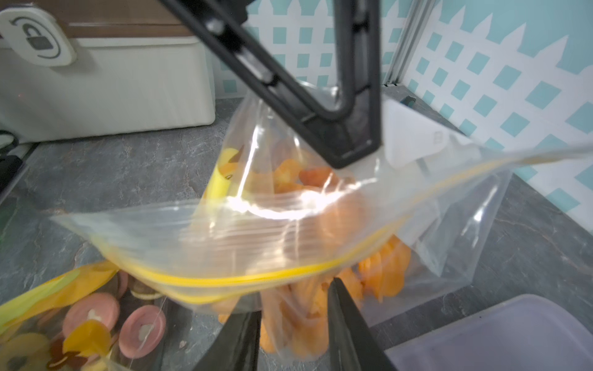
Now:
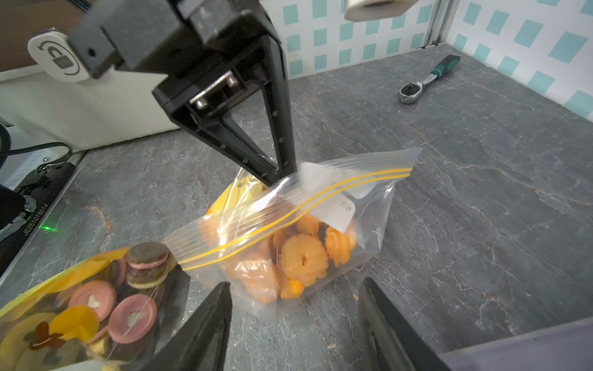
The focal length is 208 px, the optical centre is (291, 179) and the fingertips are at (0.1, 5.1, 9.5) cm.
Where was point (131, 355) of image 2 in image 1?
[140, 370]
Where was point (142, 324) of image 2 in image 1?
[153, 336]
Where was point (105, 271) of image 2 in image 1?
[110, 282]
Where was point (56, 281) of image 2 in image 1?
[54, 294]
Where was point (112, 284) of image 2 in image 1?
[115, 296]
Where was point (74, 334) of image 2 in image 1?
[92, 351]
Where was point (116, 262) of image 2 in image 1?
[120, 272]
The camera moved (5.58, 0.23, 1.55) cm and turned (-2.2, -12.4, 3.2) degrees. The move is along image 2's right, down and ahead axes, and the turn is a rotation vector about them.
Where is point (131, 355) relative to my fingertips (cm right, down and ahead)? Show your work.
Same point in image 1: (140, 370)
Lens distortion: small
Without the rotation = (140, 370) rotated by (2.2, 12.4, -3.2) degrees = (212, 342)
Parallax in x = 212 - 131 = 81 px
Pixels from centre = 212 - 291 = -79 px
Depth = (focal length * move right - pixels from centre * move ahead) / parallax = (208 * 5.58 - (-79) * 1.55) / 81 = (1160.64 - (-122.45)) / 81 = 1283.09 / 81 = 15.8 cm
Right of the camera: about -12.2 cm
Down from the camera: about 12.5 cm
From the fingertips = (right, down, depth) - fingertips = (-12.2, 12.5, 15.8) - (0.1, 5.1, 9.5) = (-12.3, 7.4, 6.3) cm
Would the fingertips close on that exact spot? no
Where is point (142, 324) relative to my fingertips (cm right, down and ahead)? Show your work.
Same point in image 1: (153, 336)
Lens distortion: small
Without the rotation = (153, 336) rotated by (2.2, 12.4, -3.2) degrees = (220, 314)
Parallax in x = 220 - 142 = 78 px
Pixels from centre = 220 - 291 = -71 px
Depth = (focal length * move right - pixels from centre * move ahead) / parallax = (208 * 5.58 - (-71) * 1.55) / 78 = (1160.64 - (-110.05)) / 78 = 1270.69 / 78 = 16.3 cm
Right of the camera: about -11.7 cm
Down from the camera: about 10.6 cm
From the fingertips = (right, down, depth) - fingertips = (-11.7, 10.6, 16.3) - (0.1, 5.1, 9.5) = (-11.8, 5.5, 6.8) cm
Would the fingertips close on that exact spot? no
